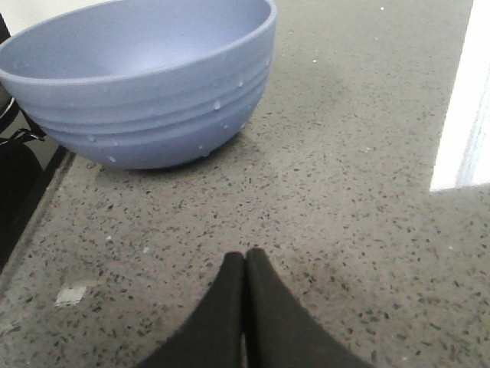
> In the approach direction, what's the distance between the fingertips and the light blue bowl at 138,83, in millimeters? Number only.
54
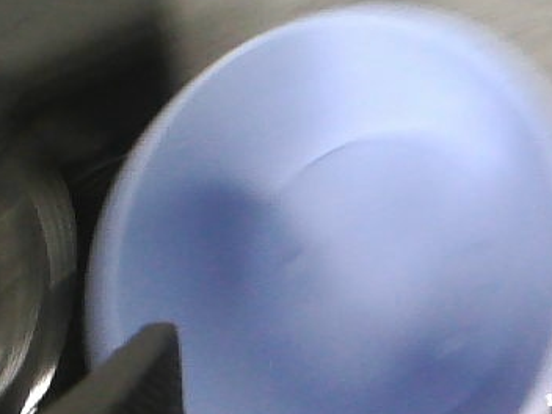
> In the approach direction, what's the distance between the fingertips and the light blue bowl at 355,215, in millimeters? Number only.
168
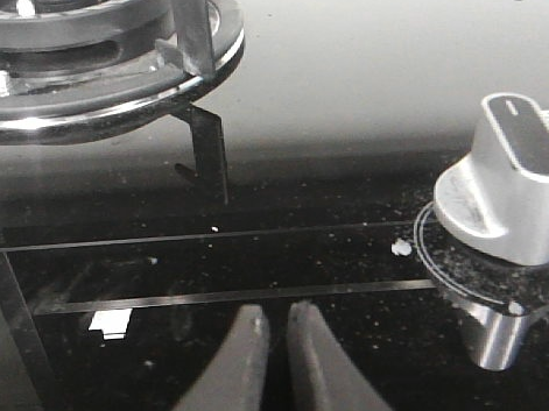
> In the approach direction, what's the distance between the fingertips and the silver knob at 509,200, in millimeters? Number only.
39
